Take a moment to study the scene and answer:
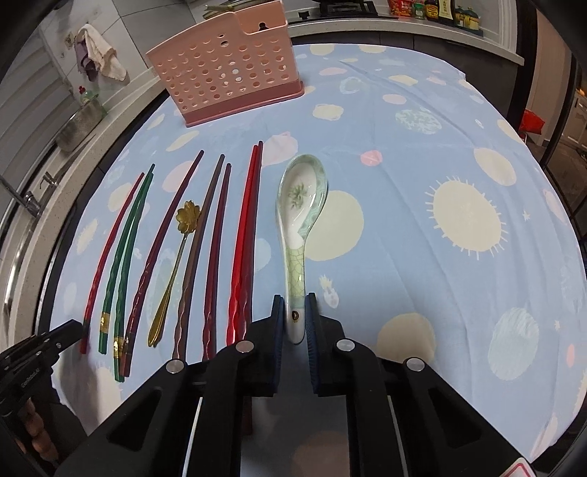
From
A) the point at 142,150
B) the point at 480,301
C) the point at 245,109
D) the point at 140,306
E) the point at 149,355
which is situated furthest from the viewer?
the point at 142,150

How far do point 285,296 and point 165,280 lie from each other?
0.325 feet

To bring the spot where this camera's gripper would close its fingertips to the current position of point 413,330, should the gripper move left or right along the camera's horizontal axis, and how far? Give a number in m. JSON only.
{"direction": "right", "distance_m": 0.063}

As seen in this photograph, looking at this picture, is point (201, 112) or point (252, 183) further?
point (201, 112)

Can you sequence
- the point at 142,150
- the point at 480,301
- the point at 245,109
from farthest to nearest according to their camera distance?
the point at 142,150, the point at 245,109, the point at 480,301

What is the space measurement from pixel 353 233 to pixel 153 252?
16.5 cm

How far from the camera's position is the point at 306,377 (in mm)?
106

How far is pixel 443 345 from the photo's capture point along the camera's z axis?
9.6 cm

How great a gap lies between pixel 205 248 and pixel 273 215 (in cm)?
5.6

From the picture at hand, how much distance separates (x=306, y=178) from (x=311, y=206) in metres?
0.02

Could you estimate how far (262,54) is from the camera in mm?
198

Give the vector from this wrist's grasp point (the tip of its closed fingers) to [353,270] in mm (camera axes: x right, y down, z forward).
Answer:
(33, -23, 0)

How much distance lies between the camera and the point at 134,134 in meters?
0.38

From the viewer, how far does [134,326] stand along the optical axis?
0.14 m

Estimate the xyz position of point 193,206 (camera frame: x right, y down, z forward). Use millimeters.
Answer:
(-84, -34, 174)

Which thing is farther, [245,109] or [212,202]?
[245,109]

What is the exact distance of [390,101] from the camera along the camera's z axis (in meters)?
0.21

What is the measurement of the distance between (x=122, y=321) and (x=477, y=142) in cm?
37.6

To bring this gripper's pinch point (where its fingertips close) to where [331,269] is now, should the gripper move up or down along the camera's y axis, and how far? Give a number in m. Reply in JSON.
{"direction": "up", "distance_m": 0.023}

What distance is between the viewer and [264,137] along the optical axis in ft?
0.70

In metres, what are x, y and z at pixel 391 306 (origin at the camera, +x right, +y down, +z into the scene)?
(0.053, 0.033, 0.114)

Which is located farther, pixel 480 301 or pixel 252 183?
pixel 252 183

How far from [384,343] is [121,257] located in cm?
23.9

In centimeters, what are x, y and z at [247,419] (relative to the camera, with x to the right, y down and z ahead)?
(-2.6, 9.5, 9.7)

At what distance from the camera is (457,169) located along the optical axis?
147 mm

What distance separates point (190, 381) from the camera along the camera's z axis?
0.06 m

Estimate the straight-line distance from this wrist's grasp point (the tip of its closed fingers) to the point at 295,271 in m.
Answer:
0.02
